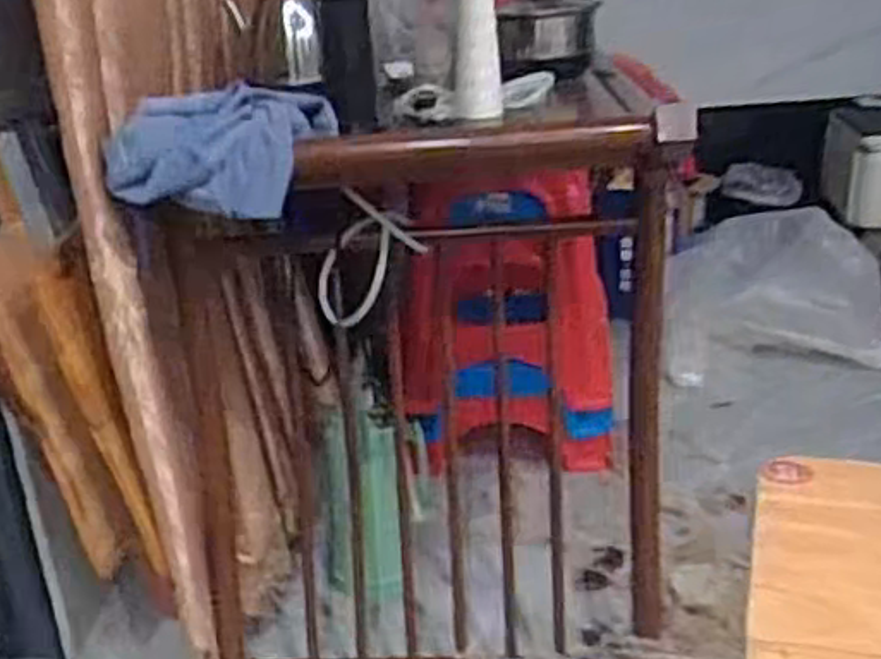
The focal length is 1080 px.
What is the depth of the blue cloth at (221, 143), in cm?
104.7
